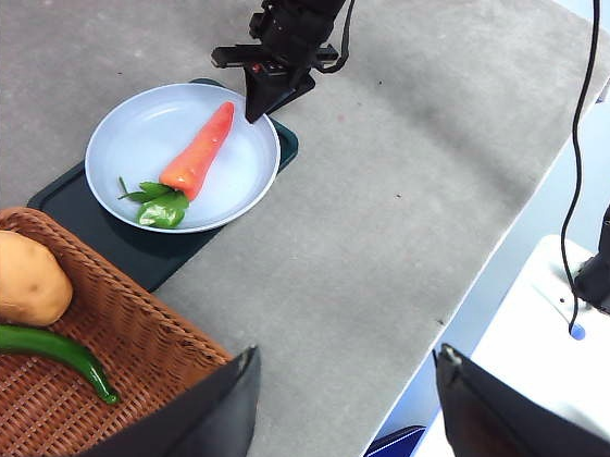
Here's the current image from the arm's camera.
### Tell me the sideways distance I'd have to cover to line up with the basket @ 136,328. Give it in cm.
left: 18.3 cm

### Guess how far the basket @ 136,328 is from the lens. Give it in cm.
about 42.5 cm

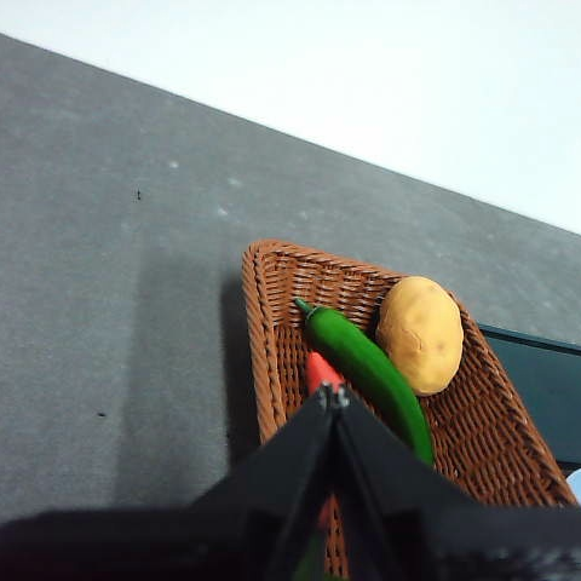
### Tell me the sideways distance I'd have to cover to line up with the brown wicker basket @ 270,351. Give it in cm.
left: 3.5 cm

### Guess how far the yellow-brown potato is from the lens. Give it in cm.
about 38.7 cm

